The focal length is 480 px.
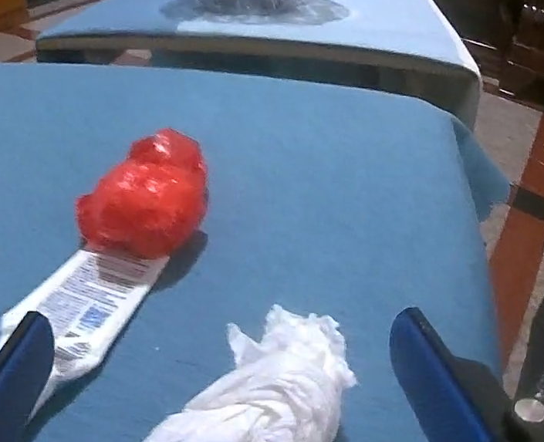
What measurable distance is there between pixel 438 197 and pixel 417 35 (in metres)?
0.360

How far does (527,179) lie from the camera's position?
1217 millimetres

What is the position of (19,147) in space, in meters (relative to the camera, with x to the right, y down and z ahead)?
(-0.191, -0.054, 0.321)

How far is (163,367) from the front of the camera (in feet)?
0.617

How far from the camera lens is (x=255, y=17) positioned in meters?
0.591

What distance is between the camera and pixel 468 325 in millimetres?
209

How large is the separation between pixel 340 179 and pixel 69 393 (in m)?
0.203

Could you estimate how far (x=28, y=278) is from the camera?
8.71 inches

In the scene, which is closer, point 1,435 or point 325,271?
point 1,435

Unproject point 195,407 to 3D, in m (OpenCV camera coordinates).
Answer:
(-0.022, 0.057, 0.135)

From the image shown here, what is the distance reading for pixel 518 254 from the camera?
979 millimetres

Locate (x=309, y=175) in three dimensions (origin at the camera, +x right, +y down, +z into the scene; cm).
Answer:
(2.4, -2.9, 30.1)

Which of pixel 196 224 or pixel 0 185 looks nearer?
pixel 196 224

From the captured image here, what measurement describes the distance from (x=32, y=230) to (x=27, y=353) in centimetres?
18.2

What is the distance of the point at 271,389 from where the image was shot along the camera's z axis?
136 millimetres

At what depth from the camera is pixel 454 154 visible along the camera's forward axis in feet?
1.087

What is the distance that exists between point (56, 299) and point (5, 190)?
0.407 ft

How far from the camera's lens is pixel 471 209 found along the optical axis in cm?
28.3

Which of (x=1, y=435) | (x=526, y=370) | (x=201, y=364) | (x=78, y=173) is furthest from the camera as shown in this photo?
(x=78, y=173)

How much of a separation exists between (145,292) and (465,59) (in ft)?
1.498

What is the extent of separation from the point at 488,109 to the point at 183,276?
1627 mm

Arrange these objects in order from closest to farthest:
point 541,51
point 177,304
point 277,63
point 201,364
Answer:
point 201,364, point 177,304, point 277,63, point 541,51

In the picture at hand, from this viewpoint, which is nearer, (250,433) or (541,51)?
(250,433)
